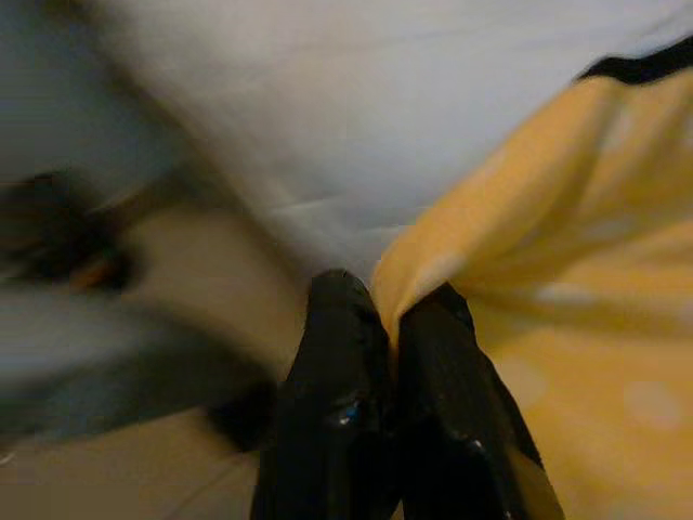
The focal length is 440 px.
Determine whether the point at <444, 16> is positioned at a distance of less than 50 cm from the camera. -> yes
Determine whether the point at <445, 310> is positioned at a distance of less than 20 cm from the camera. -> yes
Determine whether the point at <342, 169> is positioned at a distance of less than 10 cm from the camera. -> no
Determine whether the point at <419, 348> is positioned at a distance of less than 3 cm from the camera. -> no
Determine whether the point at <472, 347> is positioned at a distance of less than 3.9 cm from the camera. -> no
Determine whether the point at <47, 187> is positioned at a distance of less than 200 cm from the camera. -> yes
